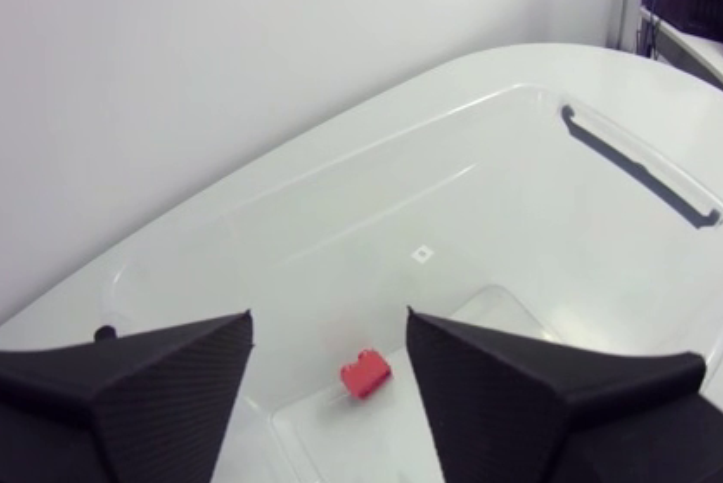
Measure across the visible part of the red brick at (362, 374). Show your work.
True size ≈ 3.1 cm
Endpoints: (347, 389), (381, 358)
Size in the image = √((381 - 347)² + (389 - 358)²) = 46 px
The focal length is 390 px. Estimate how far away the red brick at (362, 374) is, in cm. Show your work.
Depth = focal length × true size / size in the image = 390 × 3.1 / 46 = 26.3 cm
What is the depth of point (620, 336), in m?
0.26
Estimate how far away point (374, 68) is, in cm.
57.4
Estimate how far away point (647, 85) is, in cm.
52.3
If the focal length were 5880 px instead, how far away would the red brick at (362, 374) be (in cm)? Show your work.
Depth = focal length × true size / size in the image = 5880 × 3.1 / 46 = 396.3 cm
